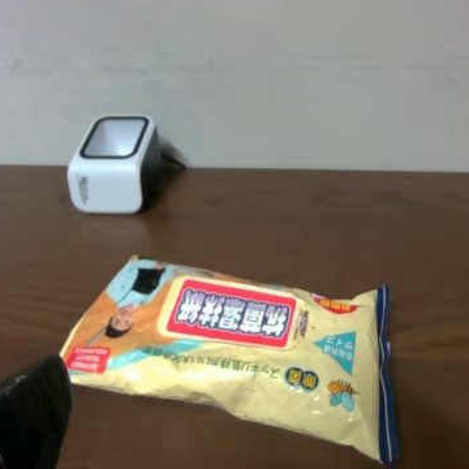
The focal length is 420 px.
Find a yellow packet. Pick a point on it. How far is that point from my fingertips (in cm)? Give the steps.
Where the fingertips would meet: pixel (272, 388), depth: about 9.5 cm
Yellow packet: pixel (192, 334), depth: about 27.2 cm
Ahead = object depth - fingertip depth = 27.2 - 9.5 = 17.7 cm
Right of the fingertips: about -5.2 cm
Down from the fingertips: about 3.0 cm
Distance = sqrt(ahead^2 + right^2 + down^2) = sqrt(17.7^2 + (-5.2)^2 + 3.0^2) = 18.7 cm
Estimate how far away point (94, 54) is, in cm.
54.3
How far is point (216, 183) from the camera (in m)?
0.57
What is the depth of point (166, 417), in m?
0.27
